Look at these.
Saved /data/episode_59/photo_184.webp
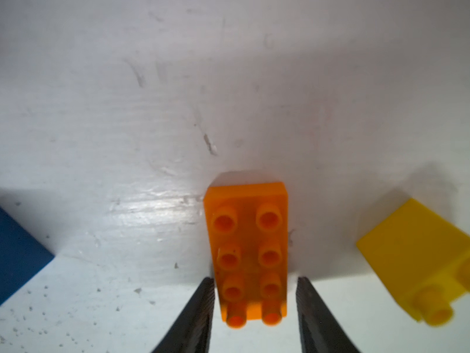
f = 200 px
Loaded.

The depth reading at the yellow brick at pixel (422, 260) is 6.5 centimetres.
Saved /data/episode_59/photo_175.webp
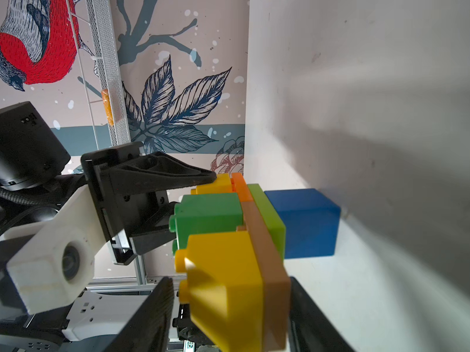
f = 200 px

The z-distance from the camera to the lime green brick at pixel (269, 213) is 10.8 centimetres.
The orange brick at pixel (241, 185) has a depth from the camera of 13.9 centimetres.
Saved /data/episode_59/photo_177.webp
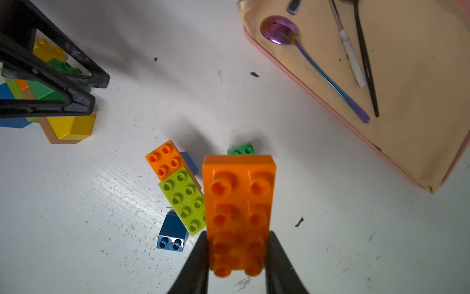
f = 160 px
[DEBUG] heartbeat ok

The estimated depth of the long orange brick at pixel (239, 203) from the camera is 7.7 centimetres.
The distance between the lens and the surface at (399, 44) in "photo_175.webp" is 7.4 centimetres.
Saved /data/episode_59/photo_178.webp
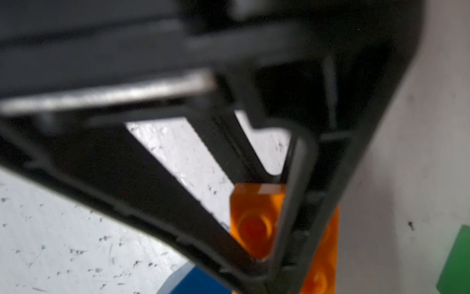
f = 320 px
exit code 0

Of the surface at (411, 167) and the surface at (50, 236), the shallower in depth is the surface at (411, 167).
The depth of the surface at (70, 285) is 16.5 centimetres.
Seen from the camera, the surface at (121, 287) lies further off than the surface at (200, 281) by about 2.9 centimetres.
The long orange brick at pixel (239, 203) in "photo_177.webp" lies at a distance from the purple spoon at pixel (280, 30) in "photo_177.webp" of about 24.0 centimetres.
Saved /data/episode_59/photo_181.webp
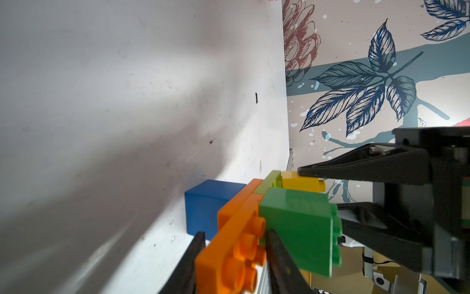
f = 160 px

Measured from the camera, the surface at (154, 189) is 9.9 centimetres away.
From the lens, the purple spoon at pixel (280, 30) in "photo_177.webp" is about 23.0 centimetres away.
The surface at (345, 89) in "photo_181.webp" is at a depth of 56.8 centimetres.
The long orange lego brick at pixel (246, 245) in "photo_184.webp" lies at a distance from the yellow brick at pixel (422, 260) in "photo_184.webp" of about 6.4 centimetres.
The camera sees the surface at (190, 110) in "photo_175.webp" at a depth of 57.6 centimetres.
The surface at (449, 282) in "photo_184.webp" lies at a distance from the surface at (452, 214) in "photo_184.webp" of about 4.1 centimetres.
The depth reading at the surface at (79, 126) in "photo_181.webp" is 6.6 centimetres.
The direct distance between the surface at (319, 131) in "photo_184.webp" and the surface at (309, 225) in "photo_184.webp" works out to 4.1 centimetres.
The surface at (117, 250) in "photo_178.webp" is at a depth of 15.8 centimetres.
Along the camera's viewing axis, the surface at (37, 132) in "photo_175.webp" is 16.7 centimetres out.
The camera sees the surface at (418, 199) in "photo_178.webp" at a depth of 12.8 centimetres.
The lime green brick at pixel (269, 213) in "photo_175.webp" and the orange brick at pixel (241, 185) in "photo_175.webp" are 3.6 centimetres apart.
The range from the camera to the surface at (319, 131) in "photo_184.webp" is 7.3 centimetres.
